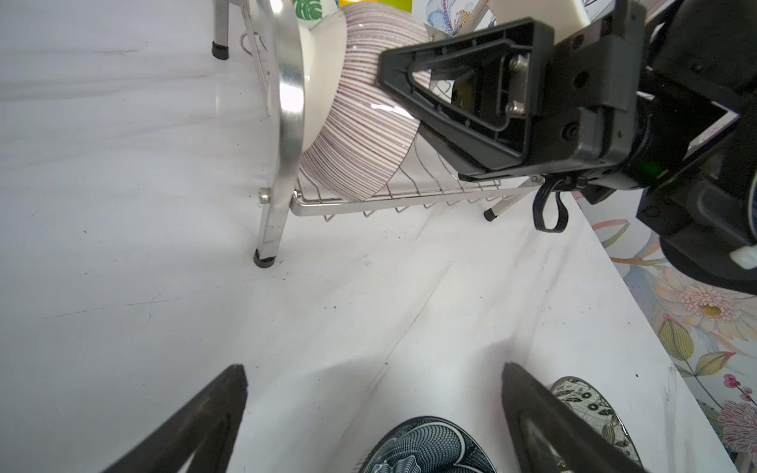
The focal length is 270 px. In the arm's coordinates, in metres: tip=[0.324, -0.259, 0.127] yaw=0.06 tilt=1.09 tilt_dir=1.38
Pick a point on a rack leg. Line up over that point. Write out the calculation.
Rack leg: at (219, 50)
Spot straight below the gripper: (297, 397)
Offset right in the image ≈ -0.130 m
Offset up in the image ≈ 0.294 m
Image right, in the arm's axes = (cos(yaw), sin(yaw)) = (cos(0.06), sin(0.06)) = (0.998, 0.060)
Image up, in the arm's axes = (-sin(yaw), cos(yaw)) = (-0.060, 0.998)
Move = offset right * image right + offset up * image up = -0.130 * (0.998, 0.060) + 0.294 * (-0.060, 0.998) = (-0.147, 0.286) m
Goal = tip + move = (0.324, -0.259) + (-0.147, 0.286) = (0.177, 0.027) m
Length of the move = sqrt((-0.147)^2 + 0.286^2) = 0.322 m
Lined up to begin with (within 0.02 m)? 0.322 >= 0.02, so no
